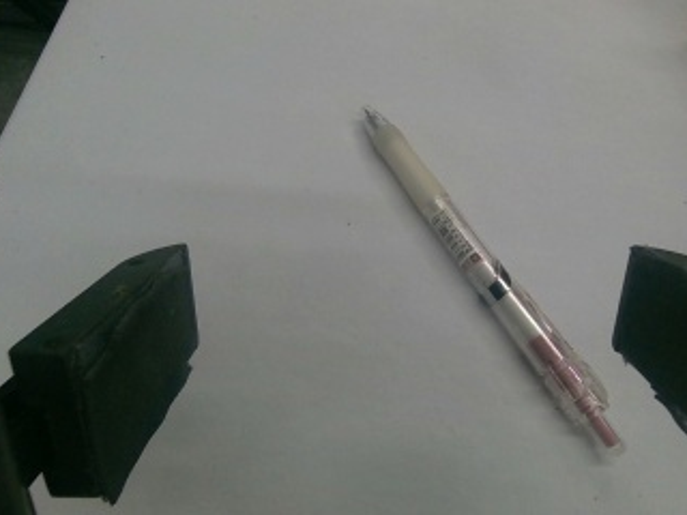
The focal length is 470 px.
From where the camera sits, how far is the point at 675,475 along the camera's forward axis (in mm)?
137

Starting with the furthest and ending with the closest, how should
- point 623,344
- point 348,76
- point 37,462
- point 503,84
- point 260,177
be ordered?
point 503,84
point 348,76
point 260,177
point 623,344
point 37,462

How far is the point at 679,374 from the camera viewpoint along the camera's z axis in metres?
0.08

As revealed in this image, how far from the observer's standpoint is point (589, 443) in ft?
0.45

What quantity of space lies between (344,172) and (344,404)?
0.298 feet

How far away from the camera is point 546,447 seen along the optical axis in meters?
0.14

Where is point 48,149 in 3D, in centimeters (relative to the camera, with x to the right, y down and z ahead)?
(-10.3, -3.8, 16.4)

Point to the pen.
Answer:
(486, 284)

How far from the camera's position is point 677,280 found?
0.08 m

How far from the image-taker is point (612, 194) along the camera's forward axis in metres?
0.21

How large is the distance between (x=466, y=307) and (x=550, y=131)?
0.393 feet

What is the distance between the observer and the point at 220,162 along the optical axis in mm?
175

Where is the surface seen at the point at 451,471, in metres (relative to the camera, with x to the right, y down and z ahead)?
(0.030, 0.059, 0.127)

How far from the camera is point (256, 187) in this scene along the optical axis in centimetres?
17.1

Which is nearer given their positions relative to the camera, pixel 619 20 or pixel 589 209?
pixel 589 209

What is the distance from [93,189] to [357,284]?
0.09 metres

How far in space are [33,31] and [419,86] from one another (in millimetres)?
1372

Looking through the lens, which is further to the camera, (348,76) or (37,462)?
(348,76)
